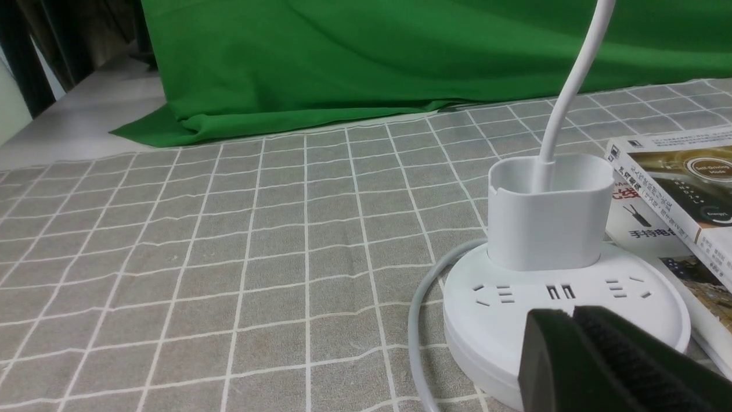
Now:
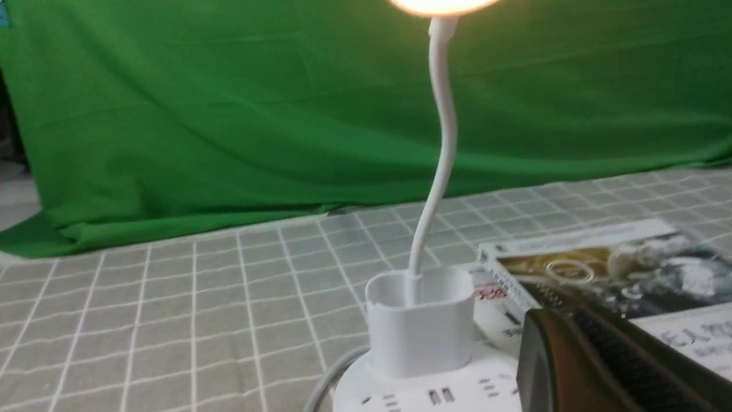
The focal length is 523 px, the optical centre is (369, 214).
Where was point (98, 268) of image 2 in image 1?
[218, 157]
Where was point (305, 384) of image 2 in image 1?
[414, 271]
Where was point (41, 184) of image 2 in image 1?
[164, 75]
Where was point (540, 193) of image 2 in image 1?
[681, 91]
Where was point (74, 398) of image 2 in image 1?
[199, 270]
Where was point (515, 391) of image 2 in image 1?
[646, 295]
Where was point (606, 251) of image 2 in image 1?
out of view
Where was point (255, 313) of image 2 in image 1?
[363, 204]
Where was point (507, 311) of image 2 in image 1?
[635, 212]
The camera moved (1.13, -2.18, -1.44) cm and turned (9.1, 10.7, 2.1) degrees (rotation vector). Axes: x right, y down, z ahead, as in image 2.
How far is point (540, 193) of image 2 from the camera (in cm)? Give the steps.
In image 1: (681, 91)
Lens distortion: small
Corrected for the turn = (681, 91) rotated by (-9.1, -10.7, -2.1) degrees = (552, 175)
Shift in y = 175 - 193 = -18 px
Pixels from centre = 175 - 214 = -39 px
Depth = (focal length * move down - pixels from centre * move ahead) / shift = (523 * (-2.18) - (-39) * (-1.44)) / (-18) = (-1140.14 - 56.16) / (-18) = -1196.3 / (-18) = 66.5 cm
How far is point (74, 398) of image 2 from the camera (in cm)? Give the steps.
In image 1: (199, 270)
Lens distortion: small
Corrected for the turn = (199, 270) rotated by (-9.1, -10.7, -2.1) degrees = (79, 374)
Shift in y = 374 - 398 = -24 px
Pixels from centre = 374 - 214 = 160 px
Depth = (focal length * move down - pixels from centre * move ahead) / shift = (523 * (-2.18) - 160 * (-1.44)) / (-24) = (-1140.14 - (-230.4)) / (-24) = -909.74 / (-24) = 37.9 cm
